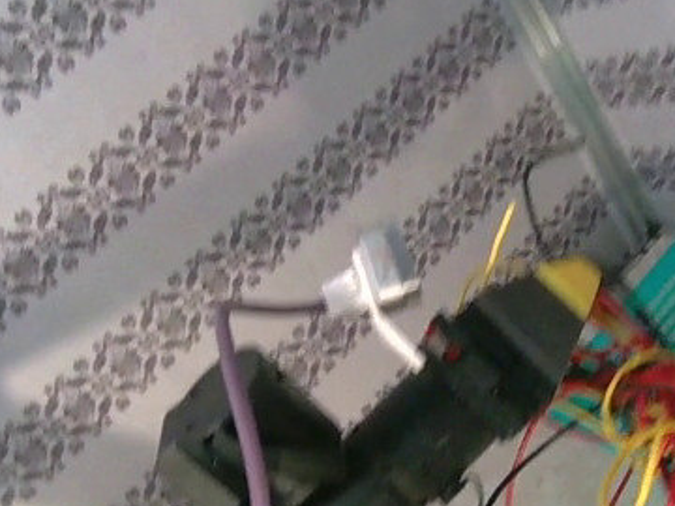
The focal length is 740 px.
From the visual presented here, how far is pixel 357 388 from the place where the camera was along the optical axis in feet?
2.784

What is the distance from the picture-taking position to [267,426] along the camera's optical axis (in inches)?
12.57

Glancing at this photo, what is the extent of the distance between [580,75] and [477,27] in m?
0.148

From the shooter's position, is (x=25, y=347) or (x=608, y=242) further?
(x=608, y=242)

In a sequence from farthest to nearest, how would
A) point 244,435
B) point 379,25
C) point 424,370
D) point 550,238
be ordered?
point 550,238
point 379,25
point 424,370
point 244,435

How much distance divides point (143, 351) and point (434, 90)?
0.427 metres

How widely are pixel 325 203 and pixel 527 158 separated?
281 millimetres

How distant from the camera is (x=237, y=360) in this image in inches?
13.43

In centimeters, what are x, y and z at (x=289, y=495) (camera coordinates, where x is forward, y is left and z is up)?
(32.9, 2.1, -11.0)

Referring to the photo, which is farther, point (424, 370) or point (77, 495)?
point (77, 495)

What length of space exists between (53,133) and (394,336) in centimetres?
45.0

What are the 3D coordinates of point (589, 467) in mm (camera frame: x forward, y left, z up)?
(711, -253, -215)

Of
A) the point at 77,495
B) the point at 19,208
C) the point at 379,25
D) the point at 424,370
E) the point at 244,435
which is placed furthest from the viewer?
the point at 379,25

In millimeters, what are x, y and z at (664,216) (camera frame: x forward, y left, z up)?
(971, -442, 50)

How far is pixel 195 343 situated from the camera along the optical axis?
763 millimetres

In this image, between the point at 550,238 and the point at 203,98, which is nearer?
the point at 203,98

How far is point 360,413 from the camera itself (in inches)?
33.69

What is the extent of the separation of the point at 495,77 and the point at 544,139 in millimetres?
107

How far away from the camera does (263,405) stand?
319mm

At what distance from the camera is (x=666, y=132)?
2.837 feet

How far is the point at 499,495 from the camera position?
755mm

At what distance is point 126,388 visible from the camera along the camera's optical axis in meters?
0.736

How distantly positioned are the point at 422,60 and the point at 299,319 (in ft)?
1.050
